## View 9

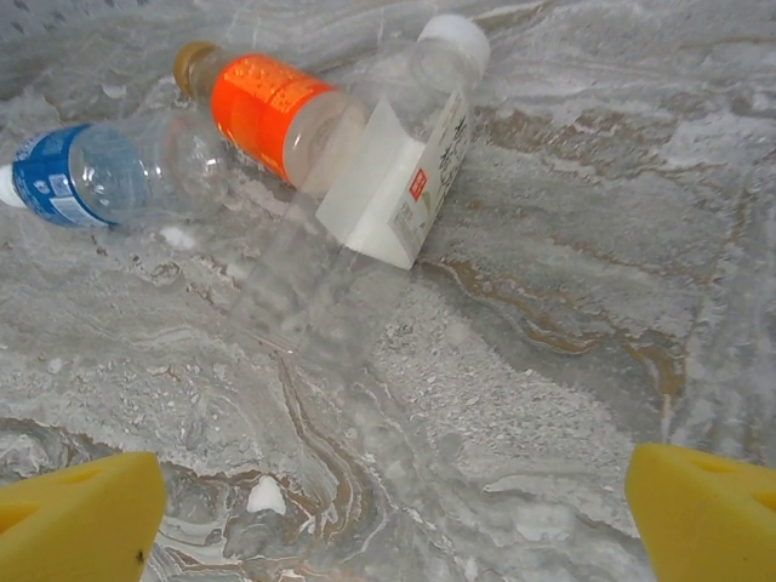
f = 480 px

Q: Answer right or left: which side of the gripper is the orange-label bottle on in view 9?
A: Left.
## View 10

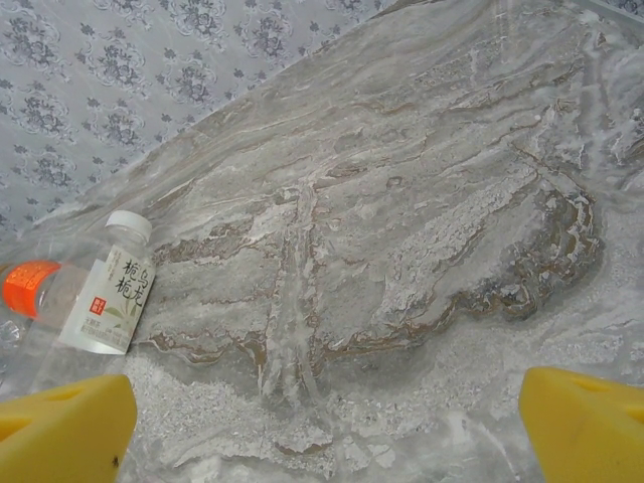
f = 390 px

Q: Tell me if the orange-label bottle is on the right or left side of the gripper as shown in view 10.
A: Left.
